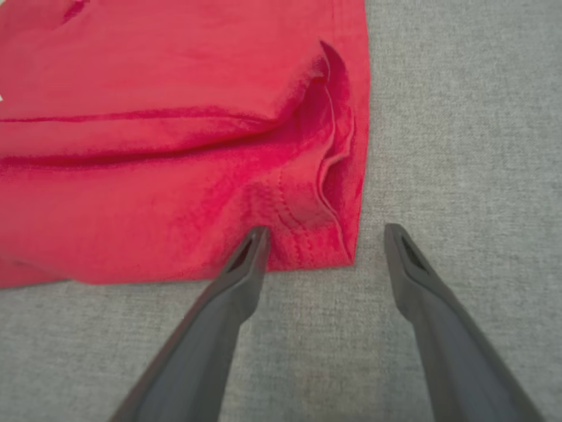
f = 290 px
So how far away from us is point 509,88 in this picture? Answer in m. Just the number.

0.116

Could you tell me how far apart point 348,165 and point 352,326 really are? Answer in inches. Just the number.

2.4

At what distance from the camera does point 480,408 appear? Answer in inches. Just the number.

1.9

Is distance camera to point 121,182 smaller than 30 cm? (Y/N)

Y

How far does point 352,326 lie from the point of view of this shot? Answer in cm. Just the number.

9.5

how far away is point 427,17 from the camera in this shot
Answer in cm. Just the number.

14.2

